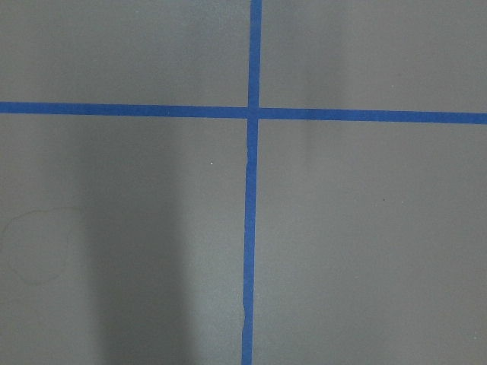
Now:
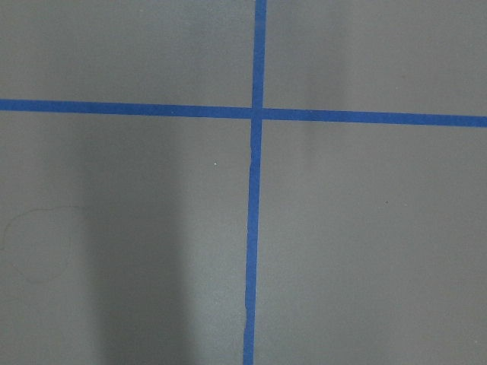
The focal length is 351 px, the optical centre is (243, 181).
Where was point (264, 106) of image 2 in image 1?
[260, 105]
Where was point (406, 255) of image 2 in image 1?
[404, 253]
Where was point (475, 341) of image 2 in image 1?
[474, 339]
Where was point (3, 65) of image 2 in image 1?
[0, 68]
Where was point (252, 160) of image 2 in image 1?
[248, 160]
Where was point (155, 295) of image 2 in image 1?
[153, 295]
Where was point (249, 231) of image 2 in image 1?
[246, 230]
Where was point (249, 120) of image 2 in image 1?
[245, 120]
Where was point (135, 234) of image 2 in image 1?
[132, 234]
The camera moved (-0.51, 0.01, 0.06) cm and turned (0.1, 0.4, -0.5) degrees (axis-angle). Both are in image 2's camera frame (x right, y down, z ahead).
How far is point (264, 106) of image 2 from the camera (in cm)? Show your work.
In image 1: (260, 105)
Lens distortion: small
Without the rotation = (260, 105) rotated by (-0.1, -0.4, 0.5) degrees = (258, 106)
Shift in x = 258 - 264 = -6 px, too small to triangulate
Depth ~ 32.3 cm
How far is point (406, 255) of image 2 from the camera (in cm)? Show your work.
In image 1: (404, 253)
Lens distortion: small
Without the rotation = (404, 253) rotated by (-0.1, -0.4, 0.5) degrees = (400, 255)
Shift in x = 400 - 406 = -6 px, too small to triangulate
Depth ~ 34.2 cm
